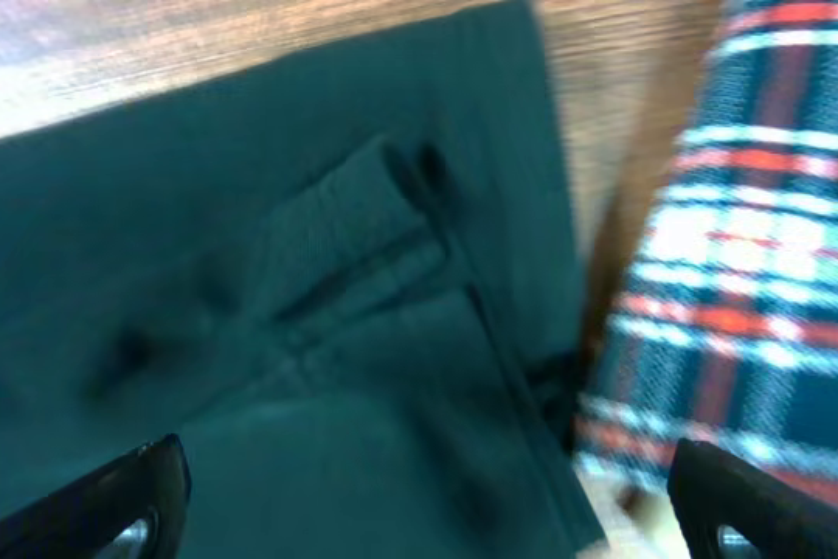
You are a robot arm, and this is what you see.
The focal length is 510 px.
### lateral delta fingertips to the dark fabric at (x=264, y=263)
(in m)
left by 0.053 m

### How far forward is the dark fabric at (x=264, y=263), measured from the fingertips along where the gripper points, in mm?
approx. 67 mm

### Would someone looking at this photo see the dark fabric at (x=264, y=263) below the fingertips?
nope

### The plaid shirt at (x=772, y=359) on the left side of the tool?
nope

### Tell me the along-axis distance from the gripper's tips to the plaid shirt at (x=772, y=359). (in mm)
approx. 27 mm

